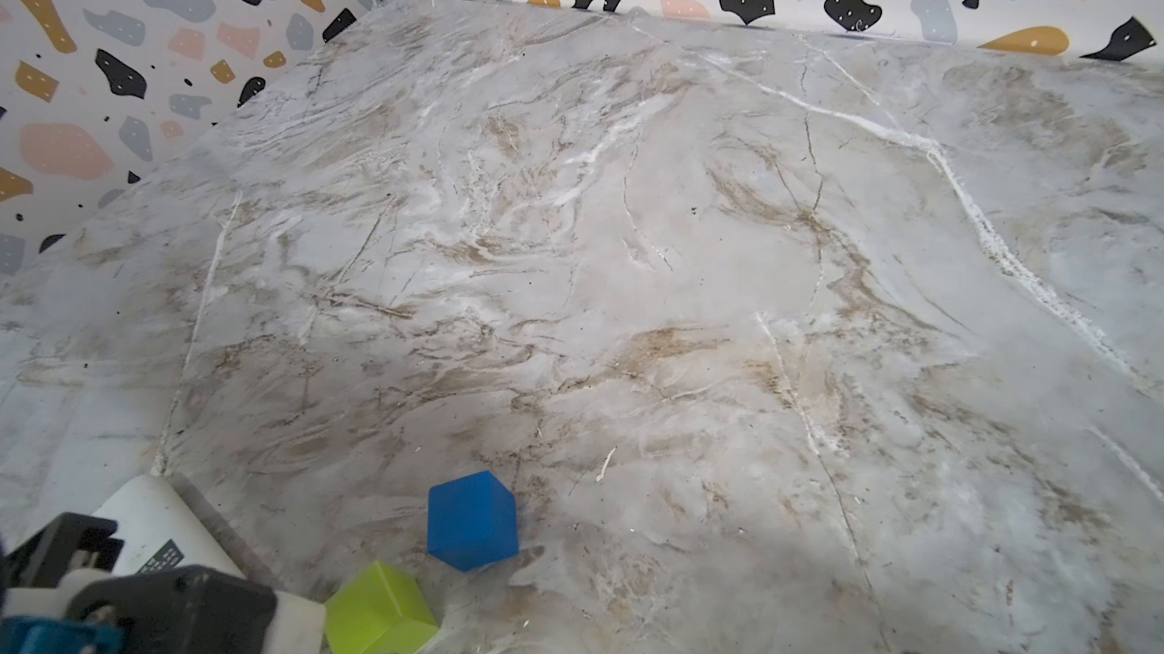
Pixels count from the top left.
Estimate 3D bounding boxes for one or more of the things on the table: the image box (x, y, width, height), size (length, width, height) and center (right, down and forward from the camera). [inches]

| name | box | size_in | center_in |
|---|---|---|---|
| blue cube | [427, 471, 91, 101] | [1.3, 1.2, 1.2] | [-1.9, 3.5, 9.1] |

